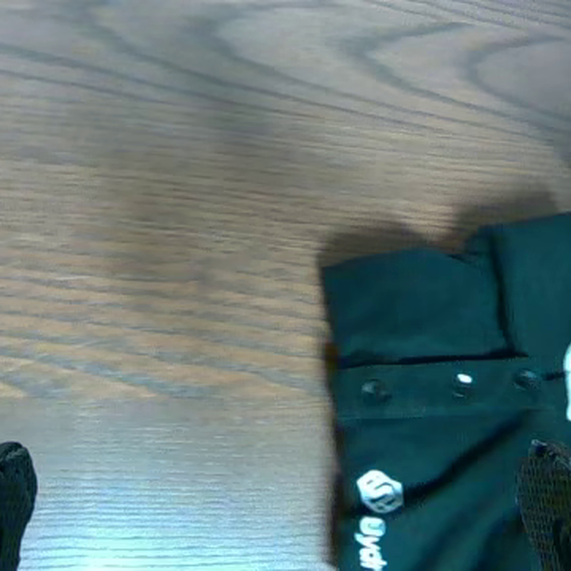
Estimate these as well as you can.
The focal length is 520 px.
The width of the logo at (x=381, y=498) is 2.3 centimetres.
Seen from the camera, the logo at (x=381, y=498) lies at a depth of 27.1 centimetres.
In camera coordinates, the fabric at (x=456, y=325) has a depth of 29.0 centimetres.
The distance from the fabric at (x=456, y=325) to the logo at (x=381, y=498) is 10.2 centimetres.
